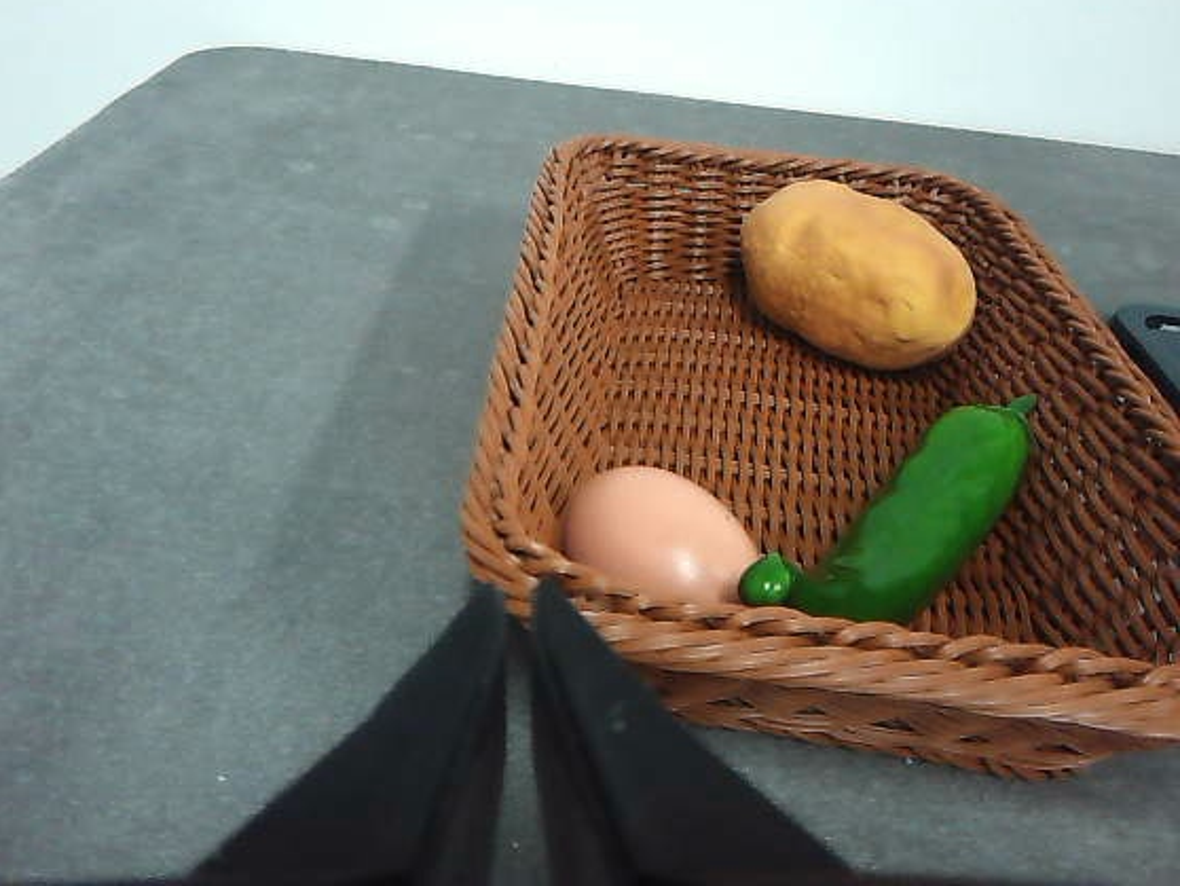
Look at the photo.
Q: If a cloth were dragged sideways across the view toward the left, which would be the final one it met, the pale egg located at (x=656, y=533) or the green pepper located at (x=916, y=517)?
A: The pale egg
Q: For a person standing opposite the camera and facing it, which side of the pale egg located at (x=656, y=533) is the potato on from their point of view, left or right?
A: Left
